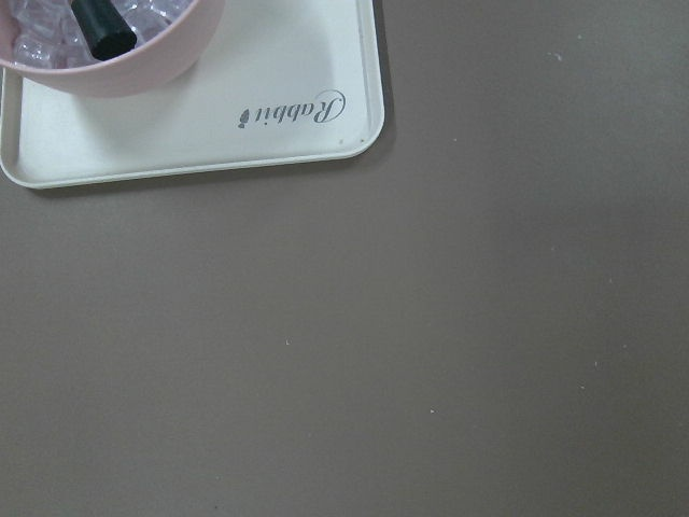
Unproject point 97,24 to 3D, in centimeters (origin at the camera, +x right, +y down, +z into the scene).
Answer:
(-16.3, -15.6, 32.8)

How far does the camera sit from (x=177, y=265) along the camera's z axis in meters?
0.385

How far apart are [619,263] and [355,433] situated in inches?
9.11

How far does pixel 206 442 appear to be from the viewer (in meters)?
0.359

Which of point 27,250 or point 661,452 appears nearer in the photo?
point 661,452

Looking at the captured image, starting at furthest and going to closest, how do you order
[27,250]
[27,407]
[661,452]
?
[27,250]
[27,407]
[661,452]

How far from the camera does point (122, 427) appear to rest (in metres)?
0.363

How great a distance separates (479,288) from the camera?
0.373 meters

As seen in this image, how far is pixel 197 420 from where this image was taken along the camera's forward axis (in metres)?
0.362

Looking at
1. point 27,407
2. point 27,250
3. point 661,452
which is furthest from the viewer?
point 27,250

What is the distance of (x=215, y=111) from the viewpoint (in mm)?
406

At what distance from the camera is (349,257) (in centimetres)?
38.1

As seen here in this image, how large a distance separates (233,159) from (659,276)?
335 millimetres

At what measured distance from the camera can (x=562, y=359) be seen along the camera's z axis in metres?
0.360

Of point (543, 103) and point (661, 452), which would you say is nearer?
point (661, 452)

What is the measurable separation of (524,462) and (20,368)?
37.3cm

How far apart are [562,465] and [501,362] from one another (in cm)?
8.0

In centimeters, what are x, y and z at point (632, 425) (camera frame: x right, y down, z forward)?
(20.1, 11.5, 34.9)

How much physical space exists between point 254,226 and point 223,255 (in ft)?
0.107

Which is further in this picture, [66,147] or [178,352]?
[66,147]

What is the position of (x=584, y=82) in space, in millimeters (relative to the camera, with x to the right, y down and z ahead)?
(192, -144, 402)

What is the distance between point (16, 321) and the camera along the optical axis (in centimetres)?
38.1

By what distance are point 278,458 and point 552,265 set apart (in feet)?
0.803
